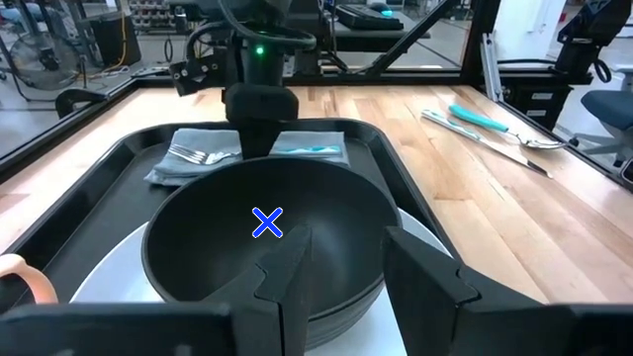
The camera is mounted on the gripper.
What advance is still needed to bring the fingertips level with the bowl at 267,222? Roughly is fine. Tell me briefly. 141 mm along the approach axis.
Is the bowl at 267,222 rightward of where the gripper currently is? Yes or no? no
